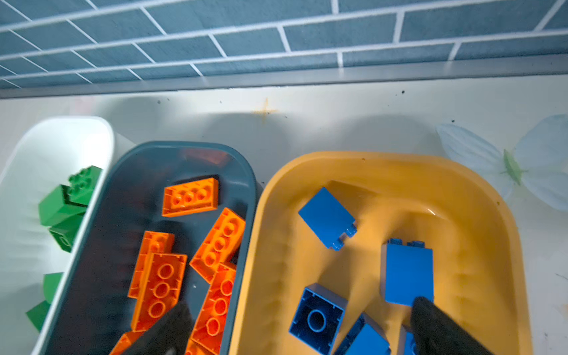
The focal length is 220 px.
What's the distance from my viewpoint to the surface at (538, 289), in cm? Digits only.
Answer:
15.7
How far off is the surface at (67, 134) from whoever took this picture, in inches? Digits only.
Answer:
11.9
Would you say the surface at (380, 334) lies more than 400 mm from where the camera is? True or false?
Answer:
False
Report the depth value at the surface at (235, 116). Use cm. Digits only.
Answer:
29.3
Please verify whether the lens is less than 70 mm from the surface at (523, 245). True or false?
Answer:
False
